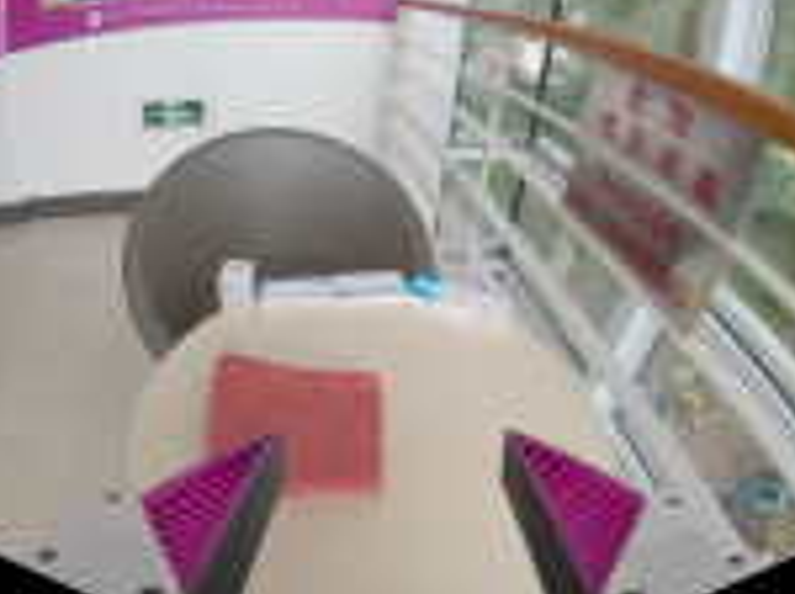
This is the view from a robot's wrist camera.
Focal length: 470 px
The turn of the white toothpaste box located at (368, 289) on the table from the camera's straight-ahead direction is 73 deg.
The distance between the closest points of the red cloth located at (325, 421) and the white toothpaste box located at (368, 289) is 176 mm.
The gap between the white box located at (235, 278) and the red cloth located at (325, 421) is 131 mm.
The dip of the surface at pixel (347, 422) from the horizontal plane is 8 deg.
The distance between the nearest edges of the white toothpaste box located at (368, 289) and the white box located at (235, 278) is 134 mm.
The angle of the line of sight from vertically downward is 53 deg.
